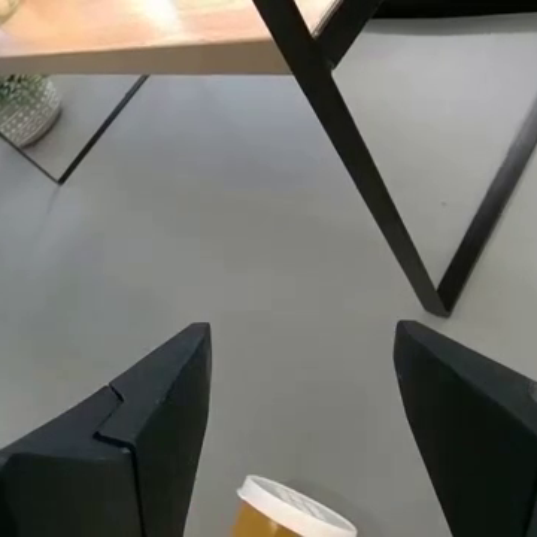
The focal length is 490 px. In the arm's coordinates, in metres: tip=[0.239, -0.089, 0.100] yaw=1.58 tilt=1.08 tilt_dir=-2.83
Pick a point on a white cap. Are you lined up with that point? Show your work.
White cap: pixel (282, 504)
Where the gripper would land if lowered straight down: (442, 470)
Gap right in the picture ≈ -0.049 m
Gap up in the picture ≈ -0.015 m
Picture right, in the arm's axes = (cos(yaw), sin(yaw)) = (cos(1.58), sin(1.58)) = (-0.009, 1.000)
Picture up, in the arm's axes = (-sin(yaw), cos(yaw)) = (-1.000, -0.009)
Move = gap right × picture right + gap up × picture up = -0.049 × (-0.009, 1.000) + (-0.015) × (-1.000, -0.009) = (0.015, -0.049) m
New position = tip + move = (0.239, -0.089) + (0.015, -0.049) = (0.254, -0.138) m
Distance to move = √(0.015² + (-0.049)²) = 0.051 m
Lined up (within 0.02 m)? 0.051 ≥ 0.02, so no
